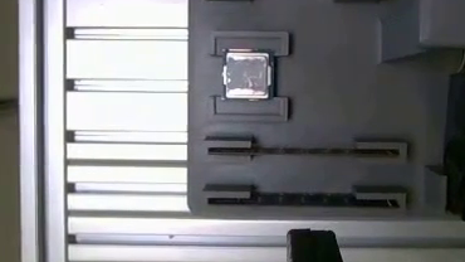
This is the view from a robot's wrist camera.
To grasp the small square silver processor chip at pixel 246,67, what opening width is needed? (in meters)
0.035 meters
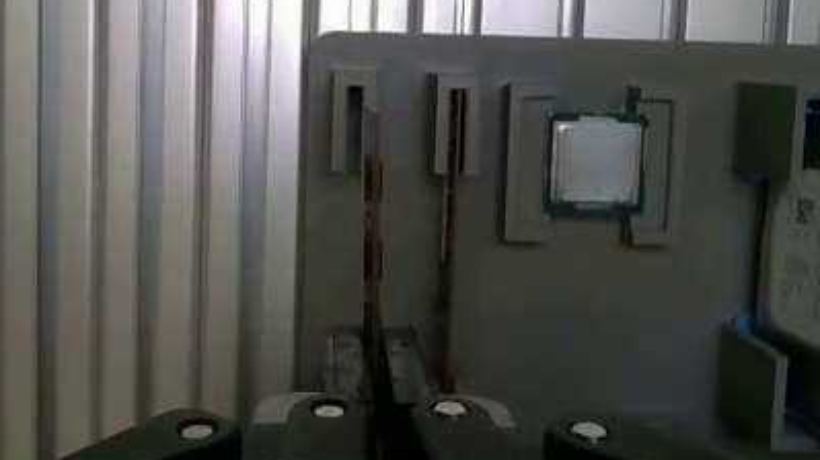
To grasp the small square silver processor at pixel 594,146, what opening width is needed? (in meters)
0.033 meters
